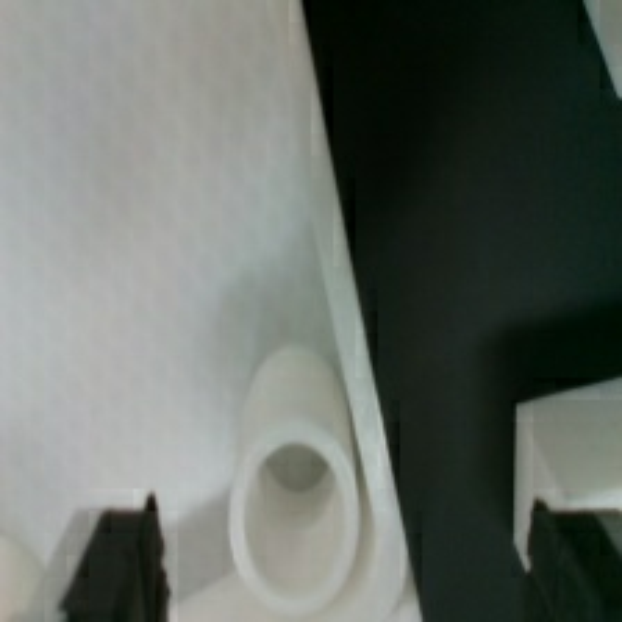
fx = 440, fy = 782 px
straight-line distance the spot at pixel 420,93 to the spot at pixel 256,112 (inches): 2
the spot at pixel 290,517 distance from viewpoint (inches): 5
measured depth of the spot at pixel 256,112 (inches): 5
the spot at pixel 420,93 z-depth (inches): 5
